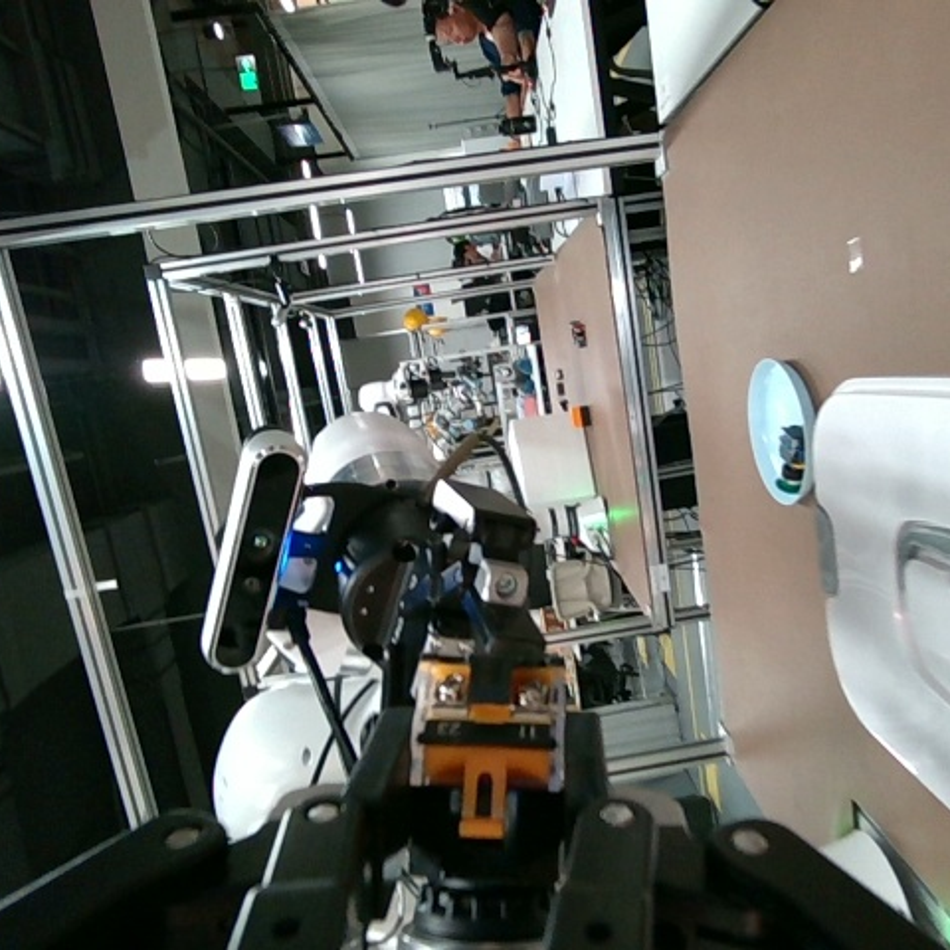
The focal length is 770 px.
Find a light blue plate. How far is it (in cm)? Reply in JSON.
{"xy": [780, 400], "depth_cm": 92.1}
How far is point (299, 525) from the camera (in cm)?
34.8
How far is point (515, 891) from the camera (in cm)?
13.9
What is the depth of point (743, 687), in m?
1.381
